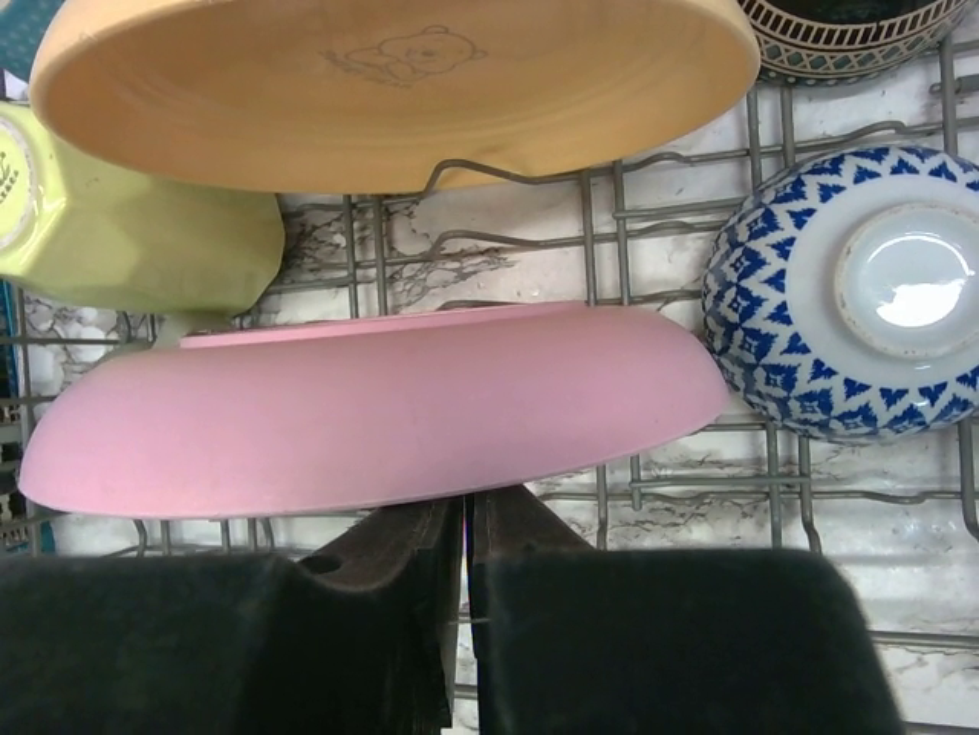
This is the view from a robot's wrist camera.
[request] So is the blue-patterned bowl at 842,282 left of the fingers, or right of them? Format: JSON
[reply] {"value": "right"}
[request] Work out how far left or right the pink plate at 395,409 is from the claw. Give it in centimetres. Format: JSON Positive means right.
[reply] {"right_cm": -1.1}
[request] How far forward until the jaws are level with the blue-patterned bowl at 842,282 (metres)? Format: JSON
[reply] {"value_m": 0.060}
